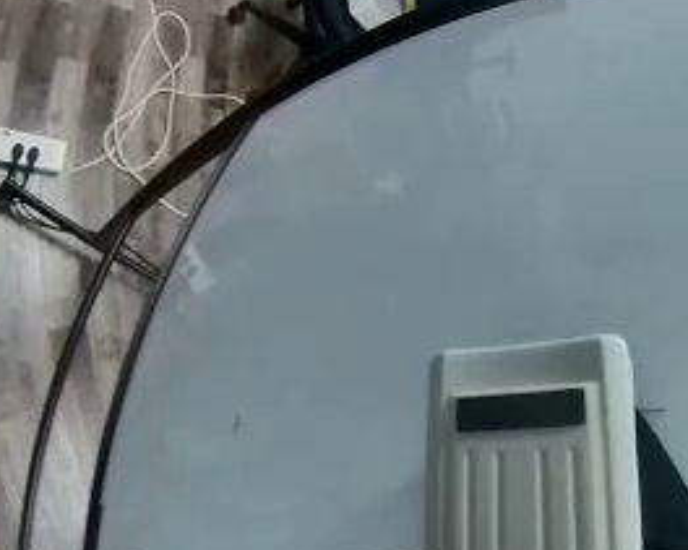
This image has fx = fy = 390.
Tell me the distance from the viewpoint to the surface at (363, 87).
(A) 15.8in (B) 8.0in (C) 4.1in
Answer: A
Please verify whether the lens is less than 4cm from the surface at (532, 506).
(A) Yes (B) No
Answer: B
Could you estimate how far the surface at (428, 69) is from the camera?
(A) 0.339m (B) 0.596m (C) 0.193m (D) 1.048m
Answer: A
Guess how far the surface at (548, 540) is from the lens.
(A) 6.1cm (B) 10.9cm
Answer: A
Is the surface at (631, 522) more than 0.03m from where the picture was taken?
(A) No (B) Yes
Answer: B
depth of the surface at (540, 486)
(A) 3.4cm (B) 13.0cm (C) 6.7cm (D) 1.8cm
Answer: C
